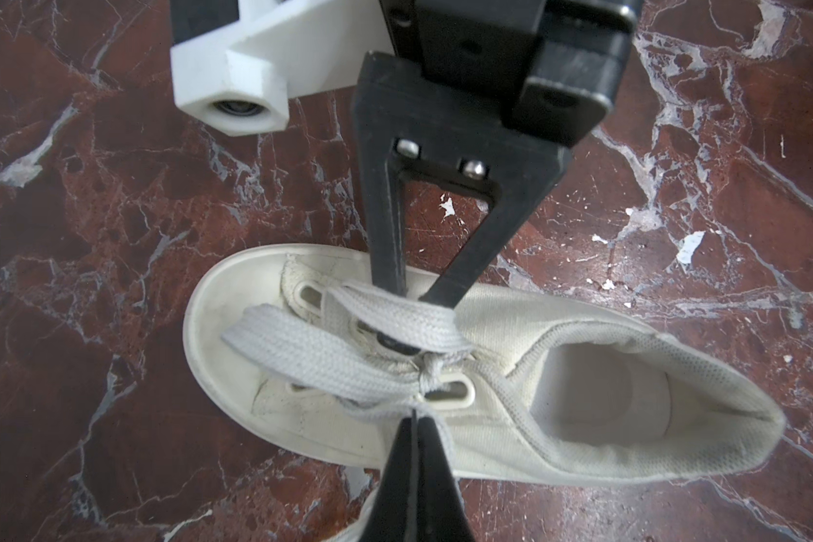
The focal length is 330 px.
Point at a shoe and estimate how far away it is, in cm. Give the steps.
Location: (509, 356)
Edges: (184, 321), (770, 452)
Size in the image = √((770 − 184)² + (452 − 321)²) = 600 px
Real size ≈ 22.7 cm
Depth = focal length × real size / size in the image = 330 × 22.7 / 600 = 12.5 cm
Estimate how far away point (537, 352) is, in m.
0.122
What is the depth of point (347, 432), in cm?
14.6
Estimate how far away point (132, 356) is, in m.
0.195
